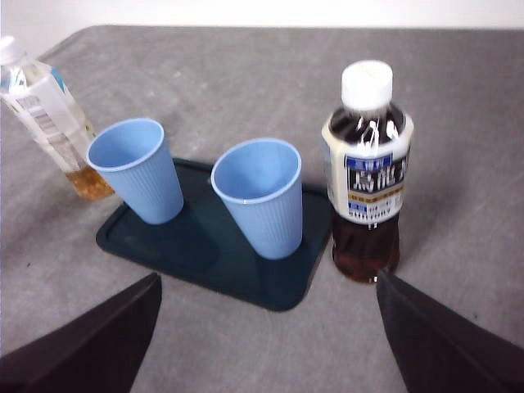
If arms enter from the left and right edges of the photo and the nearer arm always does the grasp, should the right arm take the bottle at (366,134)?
yes
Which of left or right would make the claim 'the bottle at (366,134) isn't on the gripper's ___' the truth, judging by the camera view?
left
